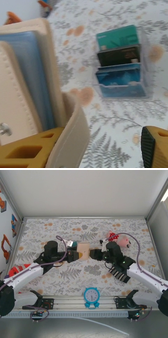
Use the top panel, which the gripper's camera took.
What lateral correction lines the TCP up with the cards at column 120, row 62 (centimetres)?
2.9 cm to the right
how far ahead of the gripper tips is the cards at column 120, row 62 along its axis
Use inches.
8.6 in
